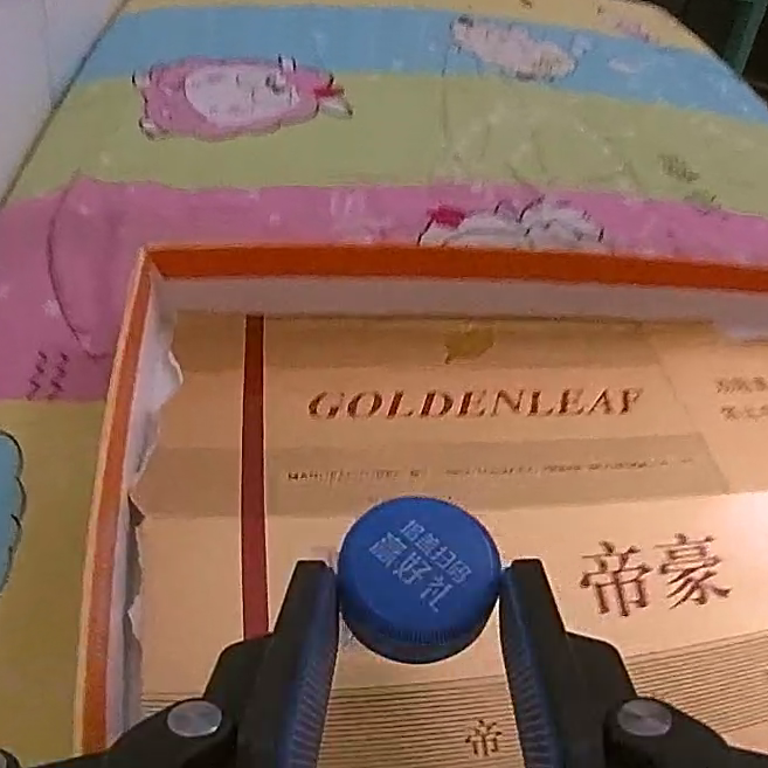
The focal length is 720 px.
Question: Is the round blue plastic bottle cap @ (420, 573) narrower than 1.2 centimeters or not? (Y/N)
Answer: N

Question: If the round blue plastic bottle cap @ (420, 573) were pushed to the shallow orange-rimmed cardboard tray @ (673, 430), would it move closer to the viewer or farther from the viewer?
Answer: Farther

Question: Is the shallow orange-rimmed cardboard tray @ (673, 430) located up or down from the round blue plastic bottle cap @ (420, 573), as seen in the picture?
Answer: Up

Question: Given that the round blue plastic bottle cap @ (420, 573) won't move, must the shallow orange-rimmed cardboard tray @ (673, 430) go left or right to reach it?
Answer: Left

